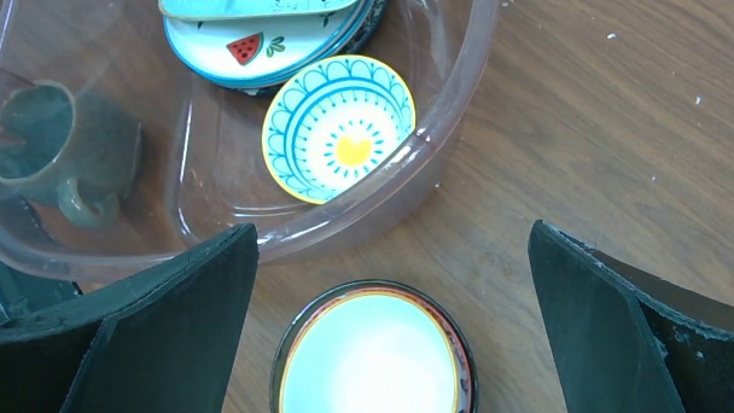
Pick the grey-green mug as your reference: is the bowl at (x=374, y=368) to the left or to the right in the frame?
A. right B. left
A
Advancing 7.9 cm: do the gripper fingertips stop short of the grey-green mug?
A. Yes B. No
A
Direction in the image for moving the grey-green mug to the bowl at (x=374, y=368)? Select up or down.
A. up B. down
B
